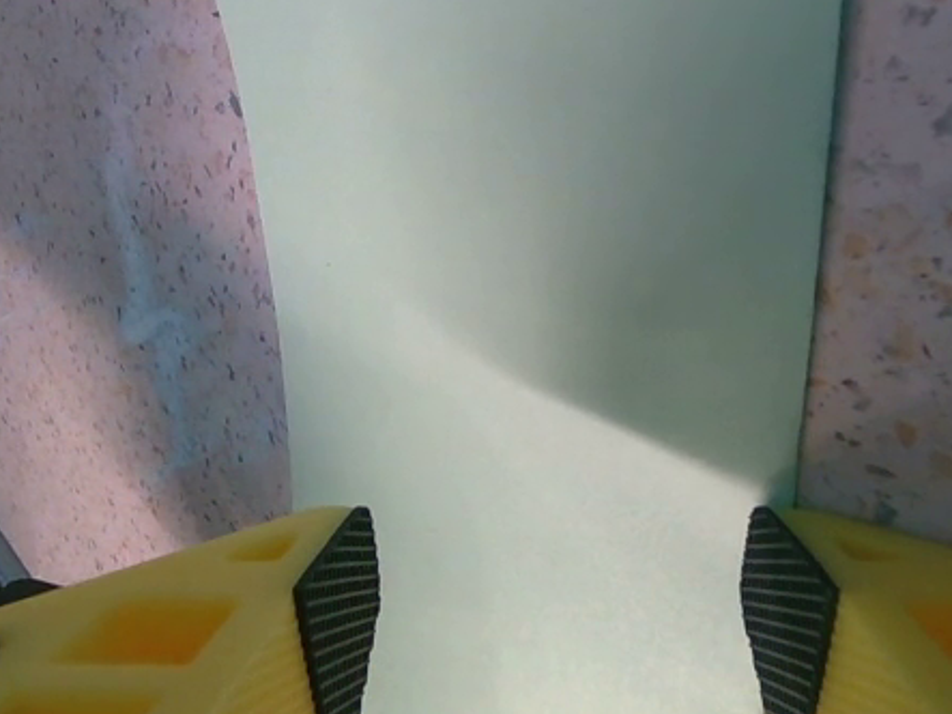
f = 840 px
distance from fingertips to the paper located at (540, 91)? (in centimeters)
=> 5.2 centimeters.
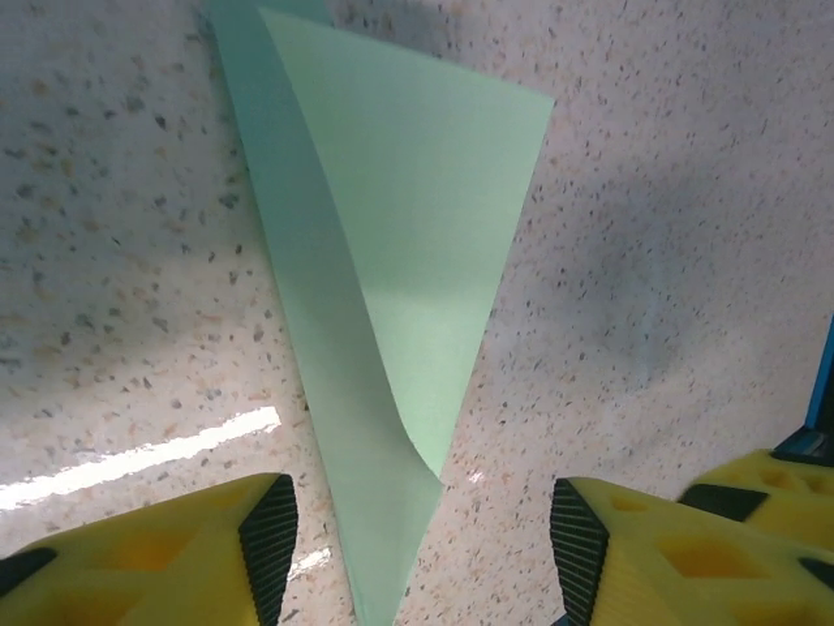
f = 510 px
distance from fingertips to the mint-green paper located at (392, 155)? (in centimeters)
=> 8.0 centimeters.
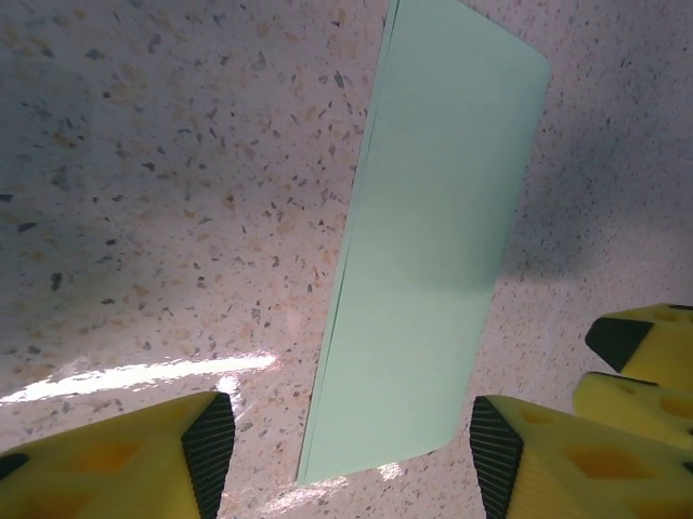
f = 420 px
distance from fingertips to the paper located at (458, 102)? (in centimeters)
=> 12.9 centimeters.
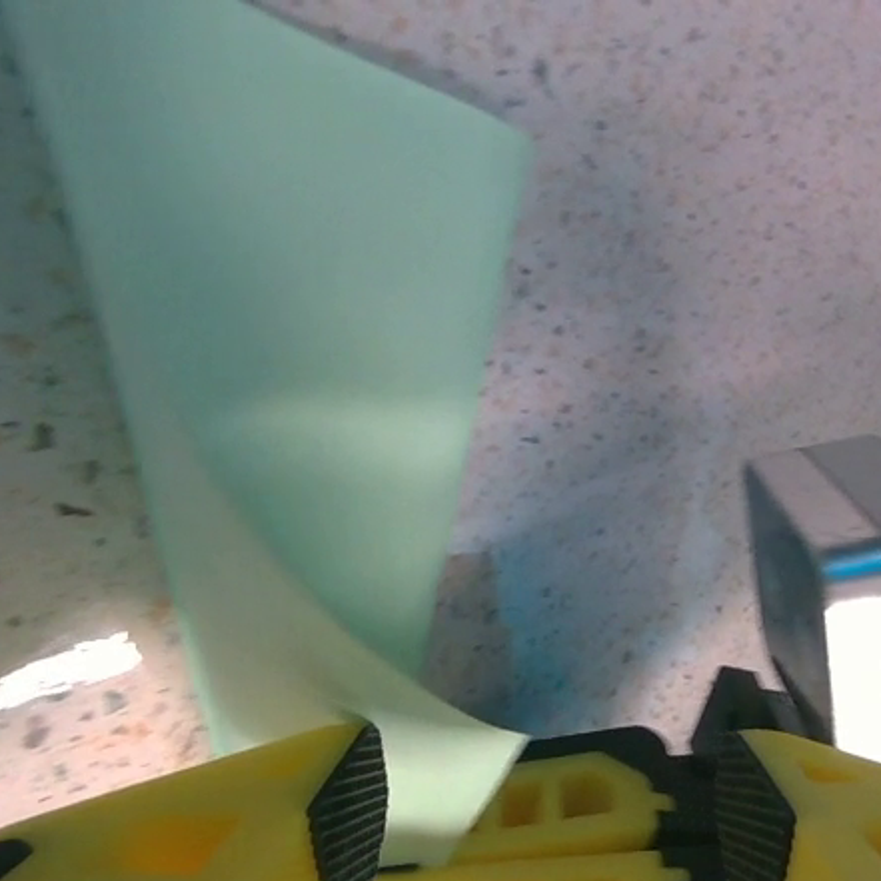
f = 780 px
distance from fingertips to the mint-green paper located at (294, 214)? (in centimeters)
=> 8.1 centimeters.
